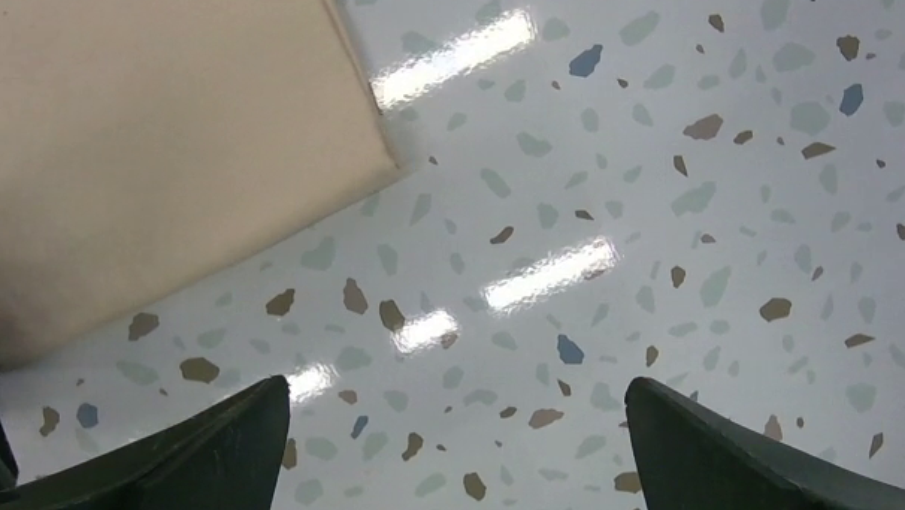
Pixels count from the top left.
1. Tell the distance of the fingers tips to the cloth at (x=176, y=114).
0.232 m
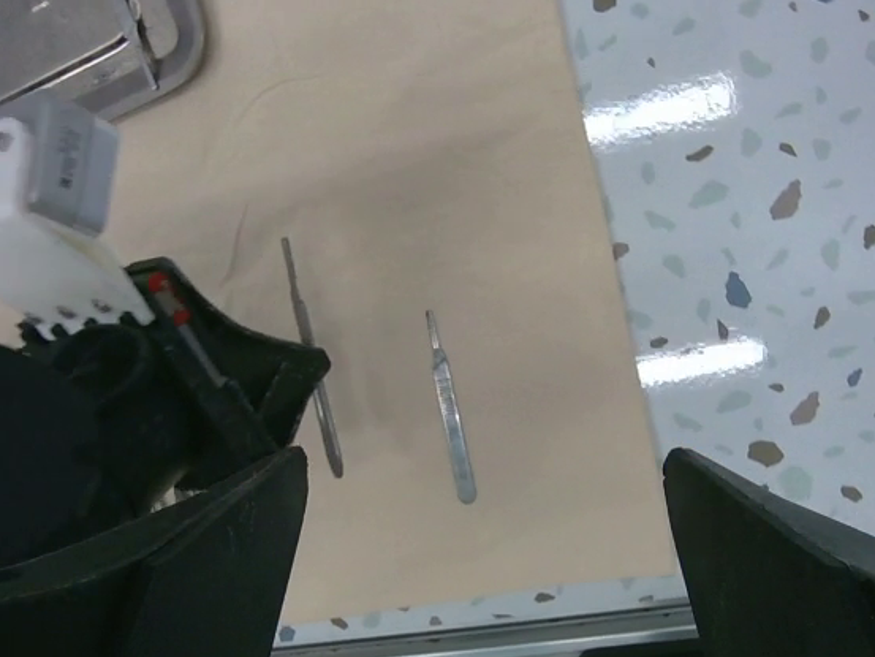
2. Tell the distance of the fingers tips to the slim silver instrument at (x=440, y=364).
0.236 m
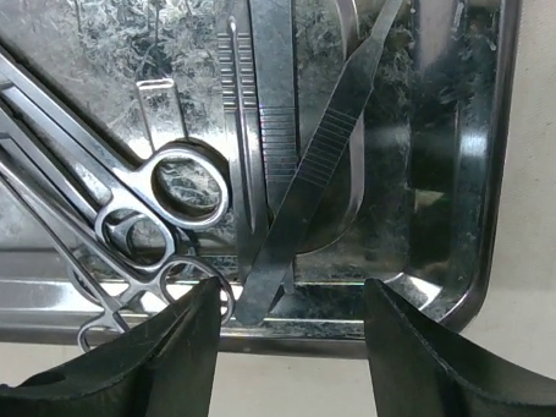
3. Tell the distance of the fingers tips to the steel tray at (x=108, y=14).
0.093 m
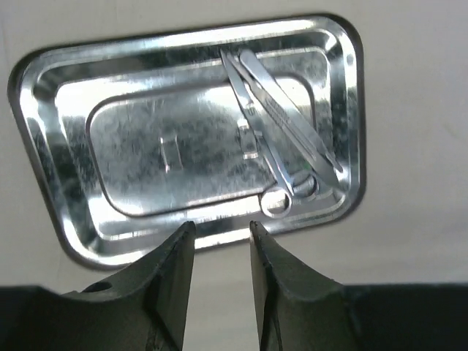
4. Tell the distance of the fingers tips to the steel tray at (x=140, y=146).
0.104 m
